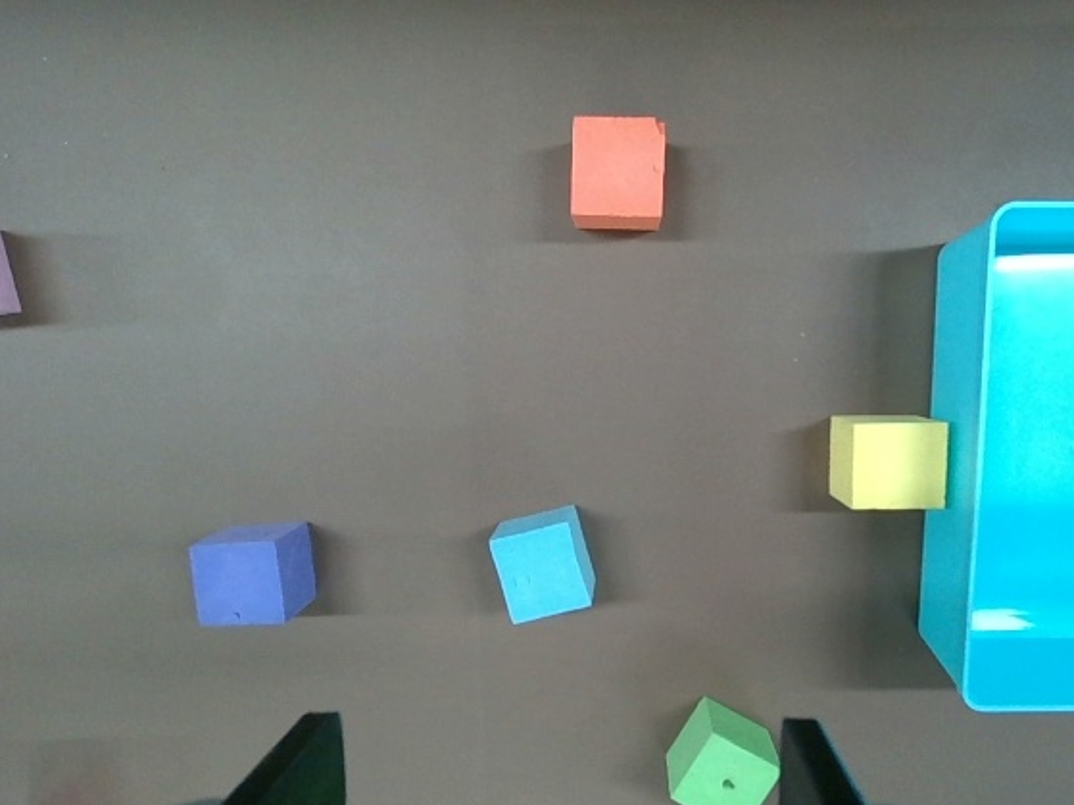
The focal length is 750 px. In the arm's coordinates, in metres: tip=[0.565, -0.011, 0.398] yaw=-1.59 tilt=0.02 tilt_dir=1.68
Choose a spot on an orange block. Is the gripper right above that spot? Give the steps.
Orange block: pixel (619, 152)
Spot straight below the gripper: (608, 479)
Offset right in the image: about 0.012 m
Offset up in the image: about 0.219 m
Image right, in the arm's axes = (cos(yaw), sin(yaw)) = (cos(-1.59), sin(-1.59)) = (-0.019, -1.000)
Image up, in the arm's axes = (-sin(yaw), cos(yaw)) = (1.000, -0.019)
Move = offset right * image right + offset up * image up = 0.012 * (-0.019, -1.000) + 0.219 * (1.000, -0.019) = (0.219, -0.016) m
Target = tip + move = (0.565, -0.011) + (0.219, -0.016) = (0.784, -0.027) m
Length of the move = sqrt(0.219^2 + (-0.016)^2) = 0.220 m
Lined up (within 0.02 m)? 0.220 >= 0.02, so no
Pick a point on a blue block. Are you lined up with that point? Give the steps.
Blue block: pixel (252, 571)
Spot straight below the gripper: (608, 479)
Offset right in the image: about -0.248 m
Offset up in the image: about -0.053 m
Image right, in the arm's axes = (cos(yaw), sin(yaw)) = (cos(-1.59), sin(-1.59)) = (-0.019, -1.000)
Image up, in the arm's axes = (-sin(yaw), cos(yaw)) = (1.000, -0.019)
Move = offset right * image right + offset up * image up = -0.248 * (-0.019, -1.000) + (-0.053) * (1.000, -0.019) = (-0.048, 0.249) m
Target = tip + move = (0.565, -0.011) + (-0.048, 0.249) = (0.517, 0.238) m
Length of the move = sqrt((-0.048)^2 + 0.249^2) = 0.254 m
Lined up (within 0.02 m)? 0.254 >= 0.02, so no
